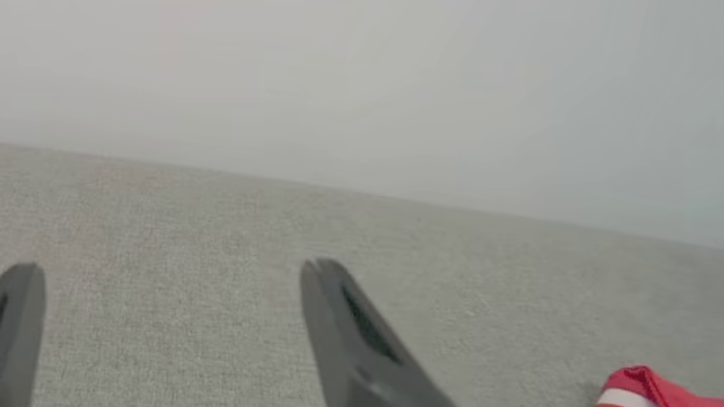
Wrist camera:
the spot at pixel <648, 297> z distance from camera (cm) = 39.8
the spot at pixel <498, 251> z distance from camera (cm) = 40.2
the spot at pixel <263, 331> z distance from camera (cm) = 29.6
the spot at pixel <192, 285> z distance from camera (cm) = 31.1
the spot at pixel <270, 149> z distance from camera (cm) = 60.3
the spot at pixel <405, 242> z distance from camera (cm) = 38.7
